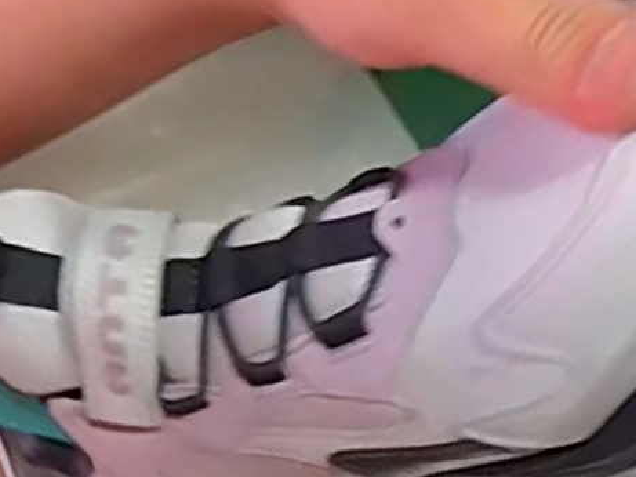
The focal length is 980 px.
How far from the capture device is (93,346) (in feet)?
0.834

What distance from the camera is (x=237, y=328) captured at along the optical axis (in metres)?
0.244

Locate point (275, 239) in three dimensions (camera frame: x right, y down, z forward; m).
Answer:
(-0.011, 0.000, 0.250)

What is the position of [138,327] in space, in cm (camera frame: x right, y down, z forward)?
(-4.6, 2.3, 25.1)

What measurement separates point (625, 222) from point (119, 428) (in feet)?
0.501

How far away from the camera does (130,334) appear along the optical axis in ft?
0.824

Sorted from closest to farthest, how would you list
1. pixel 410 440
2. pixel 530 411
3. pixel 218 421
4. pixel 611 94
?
1. pixel 611 94
2. pixel 530 411
3. pixel 410 440
4. pixel 218 421

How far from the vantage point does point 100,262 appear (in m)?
0.254

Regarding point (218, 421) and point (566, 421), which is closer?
point (566, 421)

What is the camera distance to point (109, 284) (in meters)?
0.250

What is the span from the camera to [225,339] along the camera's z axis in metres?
0.248

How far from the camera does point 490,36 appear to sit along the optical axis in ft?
0.621

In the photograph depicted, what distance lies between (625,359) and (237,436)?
10.8 centimetres

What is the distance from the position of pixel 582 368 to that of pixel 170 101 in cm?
31.9

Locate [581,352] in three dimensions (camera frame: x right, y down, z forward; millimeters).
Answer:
(52, 23, 197)

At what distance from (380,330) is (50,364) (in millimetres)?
98

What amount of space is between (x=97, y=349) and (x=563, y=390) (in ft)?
0.392

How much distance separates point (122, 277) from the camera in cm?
25.1

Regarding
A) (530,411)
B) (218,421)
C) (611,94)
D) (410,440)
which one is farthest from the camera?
(218,421)

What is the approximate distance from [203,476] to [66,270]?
0.076m

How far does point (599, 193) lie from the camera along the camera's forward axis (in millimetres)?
186

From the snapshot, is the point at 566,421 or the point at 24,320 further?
the point at 24,320

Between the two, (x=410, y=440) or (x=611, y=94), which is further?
(x=410, y=440)
